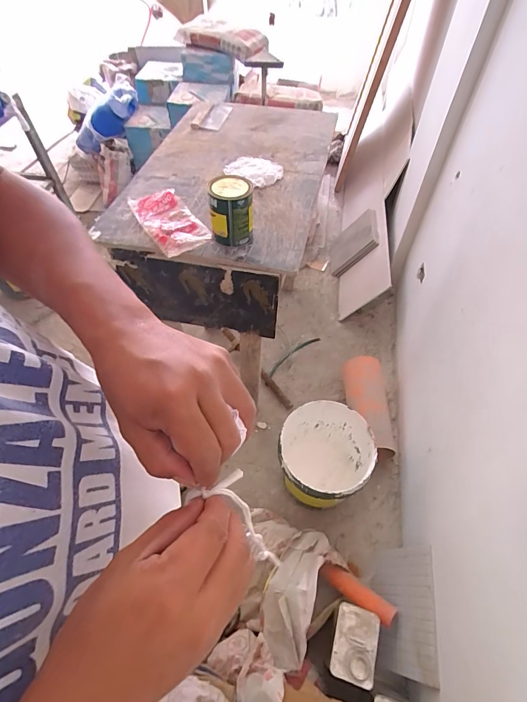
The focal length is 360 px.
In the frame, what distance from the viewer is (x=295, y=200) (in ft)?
3.42

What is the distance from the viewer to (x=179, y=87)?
225.0 centimetres

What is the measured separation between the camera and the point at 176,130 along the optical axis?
4.311ft

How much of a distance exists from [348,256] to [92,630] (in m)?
2.05

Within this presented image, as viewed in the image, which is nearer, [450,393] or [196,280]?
[196,280]

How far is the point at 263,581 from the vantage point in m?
1.14

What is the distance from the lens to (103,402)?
1.008 ft

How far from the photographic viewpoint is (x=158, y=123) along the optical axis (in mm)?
2278

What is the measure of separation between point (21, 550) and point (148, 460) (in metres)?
0.08

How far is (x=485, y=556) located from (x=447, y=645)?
0.805 ft

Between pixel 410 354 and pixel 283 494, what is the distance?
729mm

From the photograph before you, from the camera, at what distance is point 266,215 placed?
100.6 centimetres

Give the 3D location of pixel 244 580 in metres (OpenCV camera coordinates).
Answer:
(-0.012, 0.144, 0.229)

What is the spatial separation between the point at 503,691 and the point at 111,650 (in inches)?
43.03

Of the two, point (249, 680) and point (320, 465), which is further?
point (320, 465)

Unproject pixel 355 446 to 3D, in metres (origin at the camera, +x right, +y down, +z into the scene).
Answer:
(0.338, 0.352, 1.345)

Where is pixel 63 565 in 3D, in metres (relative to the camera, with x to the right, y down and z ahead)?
(-0.130, 0.140, 0.238)

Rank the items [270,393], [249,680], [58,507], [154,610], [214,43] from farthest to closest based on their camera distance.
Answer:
[214,43] → [270,393] → [249,680] → [58,507] → [154,610]

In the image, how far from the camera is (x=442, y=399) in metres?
1.13

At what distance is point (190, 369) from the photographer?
0.777 ft

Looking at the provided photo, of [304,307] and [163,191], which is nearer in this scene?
[163,191]

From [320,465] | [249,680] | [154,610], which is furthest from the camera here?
[320,465]
